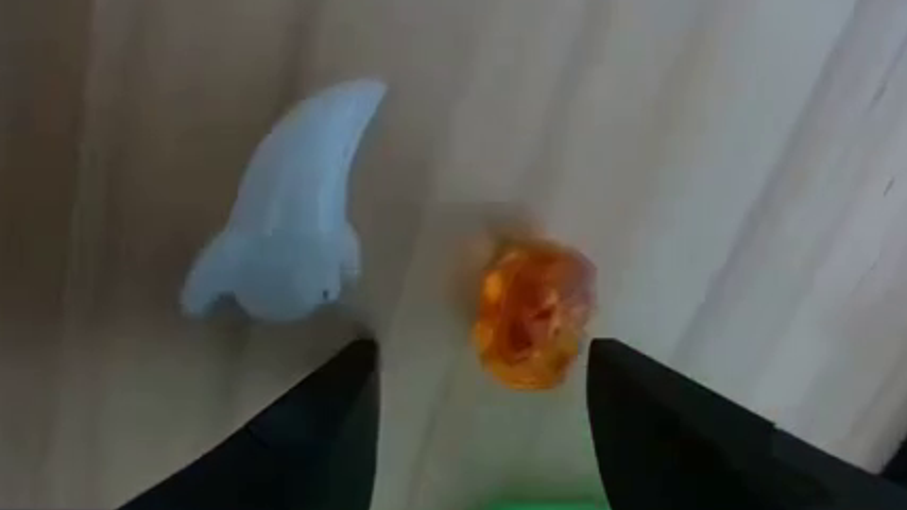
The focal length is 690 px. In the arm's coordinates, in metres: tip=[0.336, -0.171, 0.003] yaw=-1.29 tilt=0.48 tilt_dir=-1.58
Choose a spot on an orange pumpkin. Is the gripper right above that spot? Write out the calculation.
Orange pumpkin: at (532, 313)
Spot straight below the gripper: (451, 330)
Gap right in the image ≈ 0.011 m
Gap up in the image ≈ 0.005 m
Image right, in the arm's axes = (cos(yaw), sin(yaw)) = (cos(-1.29), sin(-1.29)) = (0.277, -0.961)
Image up, in the arm's axes = (-sin(yaw), cos(yaw)) = (0.961, 0.277)
Move = gap right · image right + gap up · image up = 0.011 · (0.277, -0.961) + 0.005 · (0.961, 0.277) = (0.008, -0.009) m
Target = tip + move = (0.336, -0.171) + (0.008, -0.009) = (0.344, -0.180) m
Length of the move = √(0.008² + (-0.009)²) = 0.012 m
Lined up (within 0.02 m)? 0.012 < 0.02, so yes
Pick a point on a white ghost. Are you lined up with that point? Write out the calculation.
White ghost: at (285, 234)
Spot straight below the gripper: (451, 330)
Gap right in the image ≈ -0.028 m
Gap up in the image ≈ 0.026 m
Image right, in the arm's axes = (cos(yaw), sin(yaw)) = (cos(-1.29), sin(-1.29)) = (0.277, -0.961)
Image up, in the arm's axes = (-sin(yaw), cos(yaw)) = (0.961, 0.277)
Move = gap right · image right + gap up · image up = -0.028 · (0.277, -0.961) + 0.026 · (0.961, 0.277) = (0.017, 0.034) m
Target = tip + move = (0.336, -0.171) + (0.017, 0.034) = (0.353, -0.137) m
Length of the move = √(0.017² + 0.034²) = 0.038 m
Lined up (within 0.02 m)? 0.038 ≥ 0.02, so no
